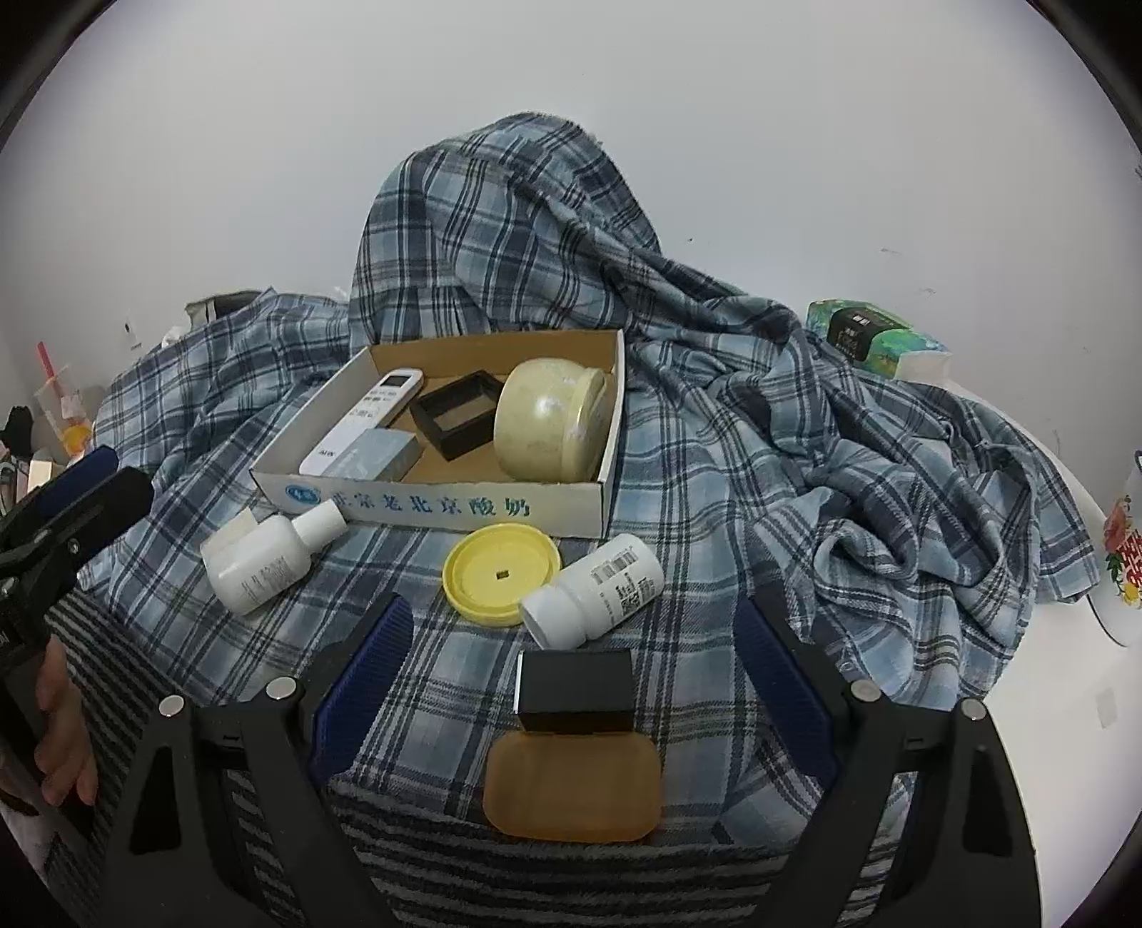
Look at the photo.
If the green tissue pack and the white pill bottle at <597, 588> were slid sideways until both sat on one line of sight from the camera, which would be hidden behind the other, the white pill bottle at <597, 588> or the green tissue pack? The green tissue pack
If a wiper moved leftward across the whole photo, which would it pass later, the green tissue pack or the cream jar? The cream jar
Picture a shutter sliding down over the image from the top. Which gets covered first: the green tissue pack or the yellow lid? The green tissue pack
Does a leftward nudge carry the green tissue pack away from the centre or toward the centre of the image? Toward the centre
